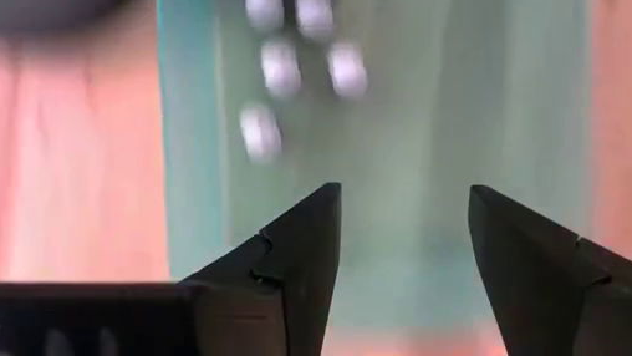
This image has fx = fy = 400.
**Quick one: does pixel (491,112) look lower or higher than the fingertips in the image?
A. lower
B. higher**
B.

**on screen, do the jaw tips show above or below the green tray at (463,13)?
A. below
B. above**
A.

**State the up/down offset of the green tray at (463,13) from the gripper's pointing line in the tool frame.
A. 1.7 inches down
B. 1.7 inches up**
B.

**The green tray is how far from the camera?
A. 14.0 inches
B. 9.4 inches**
B.

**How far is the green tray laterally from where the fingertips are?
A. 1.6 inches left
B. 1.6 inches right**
B.

